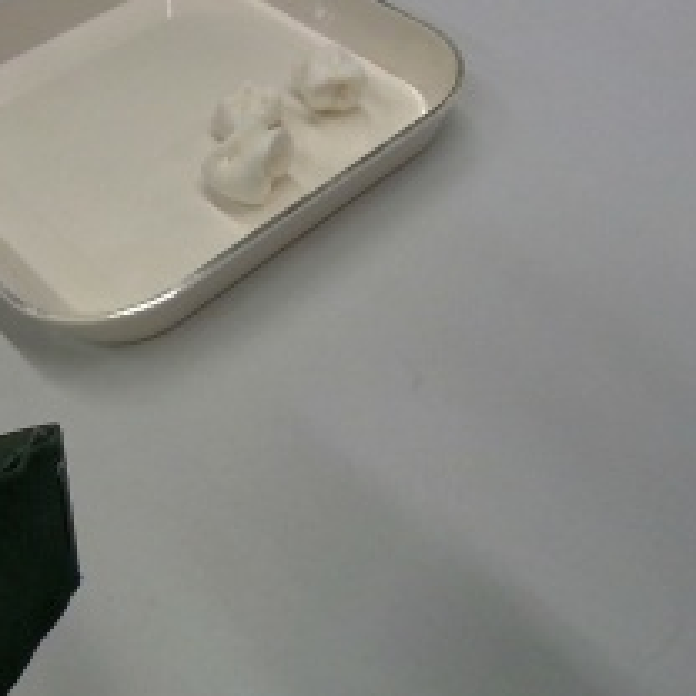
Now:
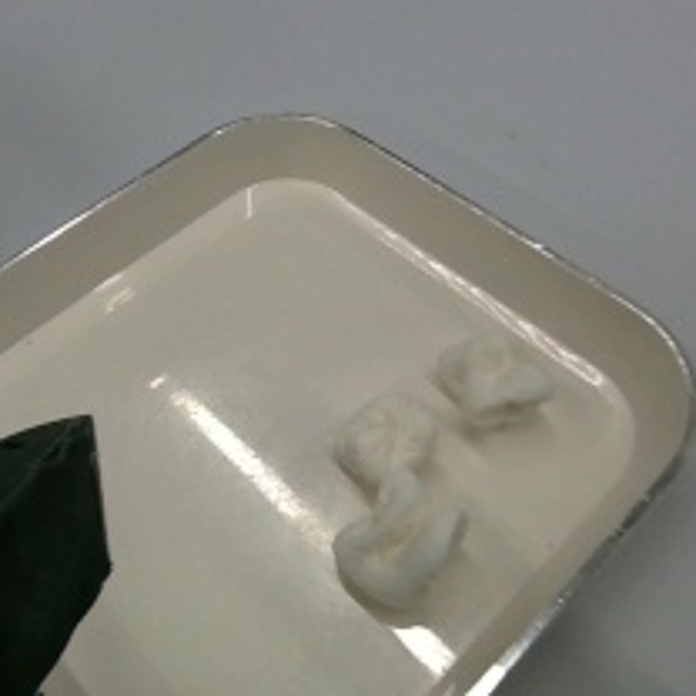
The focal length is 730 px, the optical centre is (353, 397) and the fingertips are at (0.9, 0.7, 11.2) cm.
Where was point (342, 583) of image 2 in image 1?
[206, 195]
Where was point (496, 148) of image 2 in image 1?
out of view
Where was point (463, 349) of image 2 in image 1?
[306, 57]
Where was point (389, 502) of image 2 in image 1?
[238, 132]
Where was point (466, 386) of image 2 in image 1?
[307, 79]
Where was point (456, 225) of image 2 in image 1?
out of view
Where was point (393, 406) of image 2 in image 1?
[251, 85]
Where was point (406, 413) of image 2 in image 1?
[260, 88]
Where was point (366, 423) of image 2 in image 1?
[231, 93]
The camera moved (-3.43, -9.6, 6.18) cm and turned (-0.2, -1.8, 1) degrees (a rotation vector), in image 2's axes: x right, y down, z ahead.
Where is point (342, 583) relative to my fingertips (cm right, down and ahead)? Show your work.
Match in image 1: (206, 195)
Lens distortion: small
Without the rotation = (206, 195) rotated by (0.2, 1.8, -1) degrees = (226, 196)
Shift in y = 196 − 583 = -387 px
Pixels from centre = 196 − 397 = -201 px
Depth = (focal length × move down − pixels from centre × move ahead) ÷ shift = (730 × (-9.6) − (-201) × 6.18) ÷ (-387) = (-7008 − (-1242.18)) ÷ (-387) = -5765.82 ÷ (-387) = 14.9 cm
Right of the camera = (x − centre x) × depth ÷ focal length = (342 − 353) × 14.9 ÷ 730 = -0.2 cm
Down from the camera = (y − centre y) × depth ÷ focal length = (583 − 397) × 14.9 ÷ 730 = 3.8 cm
Offset = (right, down, depth) − fingertips = (-0.2, 3.8, 14.9) − (0.9, 0.7, 11.2) = (-1.1, 3.1, 3.7) cm
Would closing now pinch that exact spot? no
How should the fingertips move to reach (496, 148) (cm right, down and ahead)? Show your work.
Match in image 1: out of view, so can't triangulate
Estimated depth ≈ 22.1 cm
Right of the camera = (x − centre x) × depth ÷ focal length = (496 − 353) × 22.1 ÷ 730 = 4.3 cm
Down from the camera = (y − centre y) × depth ÷ focal length = (148 − 397) × 22.1 ÷ 730 = -7.5 cm
Offset = (right, down, depth) − fingertips = (4.3, -7.5, 22.1) − (0.9, 0.7, 11.2) = (3.4, -8.2, 10.9) cm
Would closing now pinch that exact spot? no
